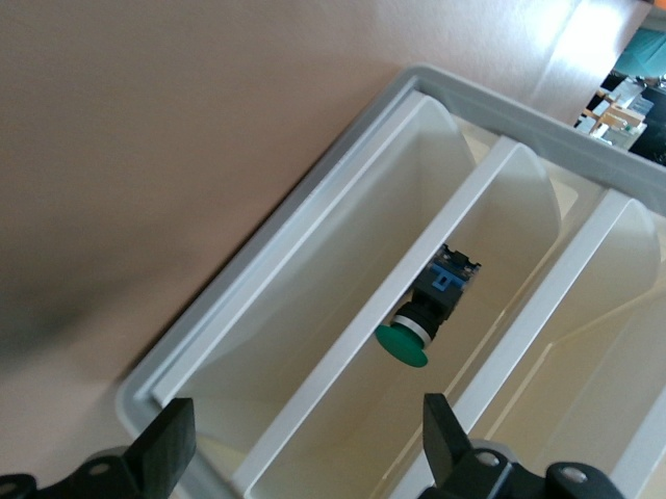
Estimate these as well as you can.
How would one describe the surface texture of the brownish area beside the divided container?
Smooth and slightly glossy
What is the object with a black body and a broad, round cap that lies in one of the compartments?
It is a push-button switch.
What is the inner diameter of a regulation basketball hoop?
18 inches (about 46 cm)
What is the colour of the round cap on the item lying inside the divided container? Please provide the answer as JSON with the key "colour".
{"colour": "green"}
Estimate how far from the lens the button @ <427, 307> is.
256 mm.
